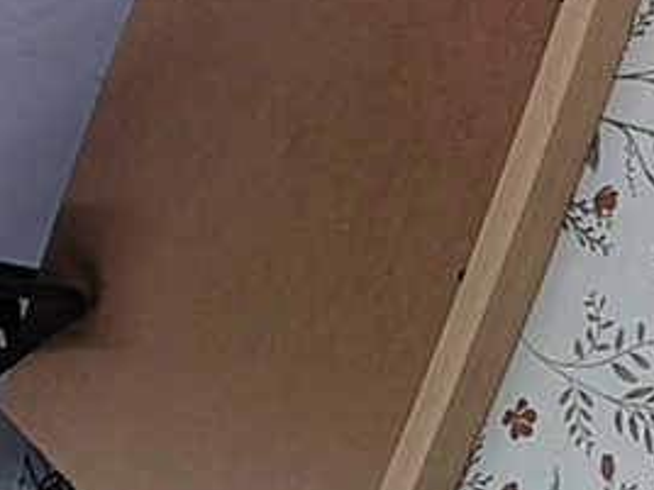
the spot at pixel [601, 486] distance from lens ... 28.3 cm
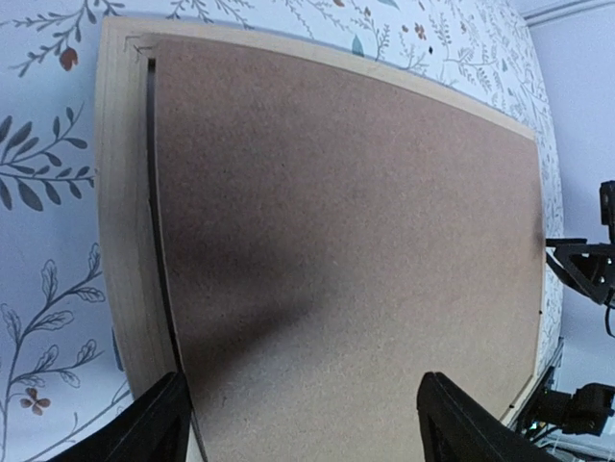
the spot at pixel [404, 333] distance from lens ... 18.4 cm
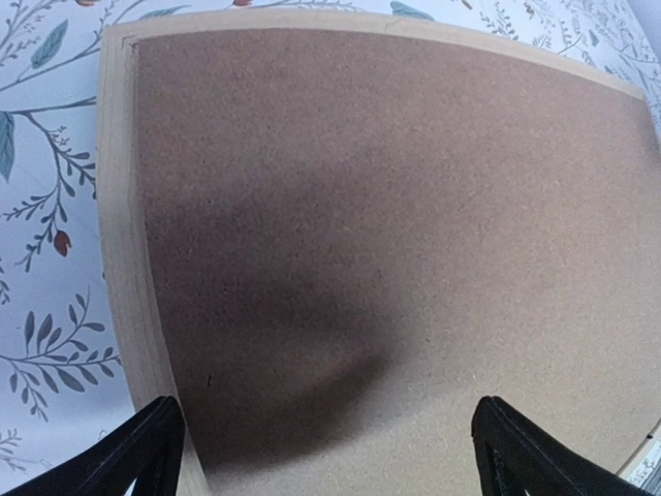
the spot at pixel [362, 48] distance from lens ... 15.0 cm
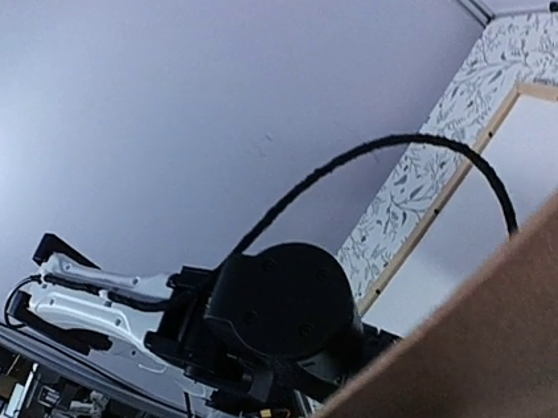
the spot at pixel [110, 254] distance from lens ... 77.6 cm
